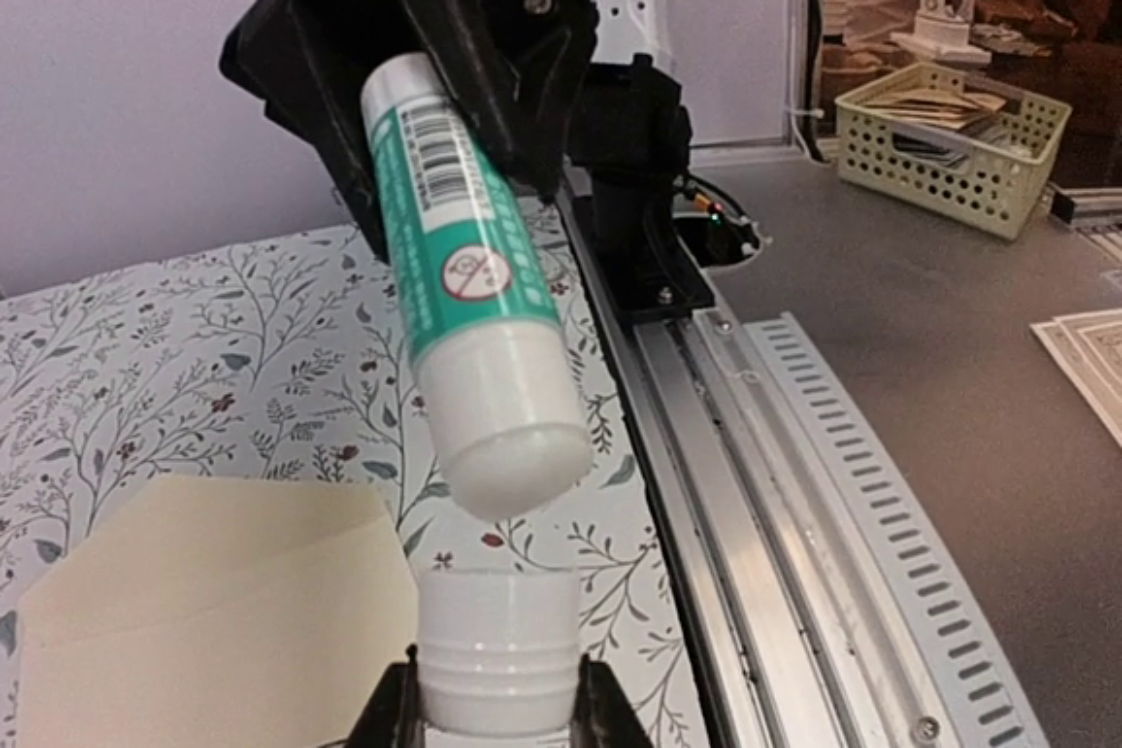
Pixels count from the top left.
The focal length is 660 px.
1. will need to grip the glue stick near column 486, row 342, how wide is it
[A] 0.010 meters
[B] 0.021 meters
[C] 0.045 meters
B
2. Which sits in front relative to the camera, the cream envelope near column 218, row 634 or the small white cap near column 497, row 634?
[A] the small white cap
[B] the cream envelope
A
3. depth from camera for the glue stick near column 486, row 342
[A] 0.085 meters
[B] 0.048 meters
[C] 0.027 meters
A
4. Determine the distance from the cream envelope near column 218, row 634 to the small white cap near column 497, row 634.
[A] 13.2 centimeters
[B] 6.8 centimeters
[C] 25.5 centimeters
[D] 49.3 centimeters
C
